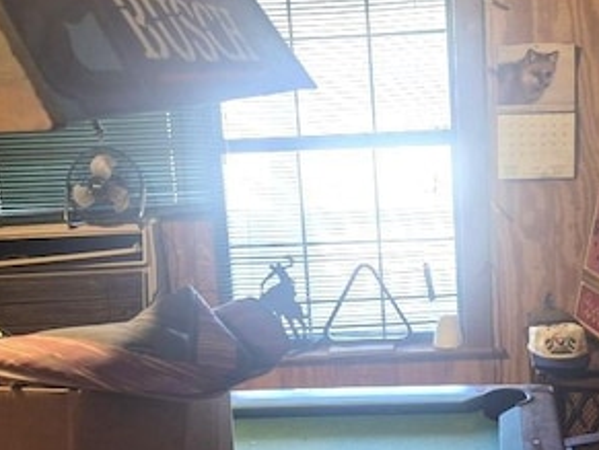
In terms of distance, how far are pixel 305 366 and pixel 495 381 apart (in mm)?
703

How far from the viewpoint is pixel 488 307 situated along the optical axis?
3144mm

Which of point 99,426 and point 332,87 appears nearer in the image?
point 99,426

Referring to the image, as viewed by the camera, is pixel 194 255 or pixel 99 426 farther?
pixel 194 255

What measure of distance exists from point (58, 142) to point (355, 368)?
4.41 ft

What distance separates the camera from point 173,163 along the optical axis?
10.7 feet

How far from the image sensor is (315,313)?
338 cm

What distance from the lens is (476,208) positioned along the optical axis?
122 inches

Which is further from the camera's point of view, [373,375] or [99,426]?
[373,375]

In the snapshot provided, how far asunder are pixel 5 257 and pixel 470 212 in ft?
5.59

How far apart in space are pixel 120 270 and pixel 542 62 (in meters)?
1.66

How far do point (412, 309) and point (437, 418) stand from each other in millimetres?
1153

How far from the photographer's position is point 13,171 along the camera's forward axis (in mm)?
3358

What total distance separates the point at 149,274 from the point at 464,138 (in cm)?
122

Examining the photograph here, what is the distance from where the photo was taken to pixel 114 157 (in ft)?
10.7

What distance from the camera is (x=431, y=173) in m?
3.19

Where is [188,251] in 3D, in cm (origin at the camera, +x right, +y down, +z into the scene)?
(-40, 10, 332)

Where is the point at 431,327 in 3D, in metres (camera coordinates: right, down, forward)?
(0.50, 0.39, 3.30)

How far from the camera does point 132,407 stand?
3.91 feet

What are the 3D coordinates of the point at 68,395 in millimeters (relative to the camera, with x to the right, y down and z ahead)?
(-273, 206, 1110)

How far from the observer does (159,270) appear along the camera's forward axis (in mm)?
3256
